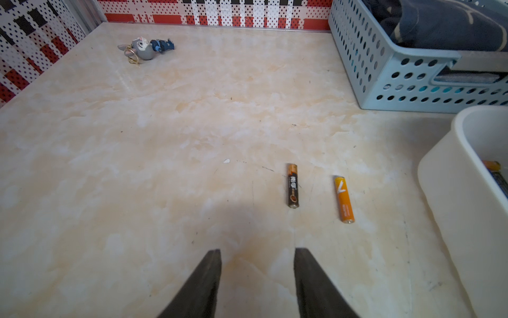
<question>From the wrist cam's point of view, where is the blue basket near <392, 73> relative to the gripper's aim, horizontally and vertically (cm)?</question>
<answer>right 15.6 cm / up 7.6 cm</answer>
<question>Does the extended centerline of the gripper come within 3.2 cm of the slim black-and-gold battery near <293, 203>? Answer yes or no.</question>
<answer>no</answer>
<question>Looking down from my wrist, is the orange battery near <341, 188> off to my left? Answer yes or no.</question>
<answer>no</answer>
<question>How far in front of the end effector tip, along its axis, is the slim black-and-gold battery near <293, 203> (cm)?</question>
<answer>7.2 cm</answer>
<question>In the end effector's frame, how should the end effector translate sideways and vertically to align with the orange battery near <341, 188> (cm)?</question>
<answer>right 8.6 cm / down 2.0 cm</answer>
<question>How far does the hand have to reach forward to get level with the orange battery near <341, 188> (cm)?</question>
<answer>8.6 cm</answer>
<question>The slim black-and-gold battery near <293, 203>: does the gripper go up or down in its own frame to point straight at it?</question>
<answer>down</answer>
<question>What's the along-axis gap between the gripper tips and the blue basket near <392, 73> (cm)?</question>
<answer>16.1 cm</answer>
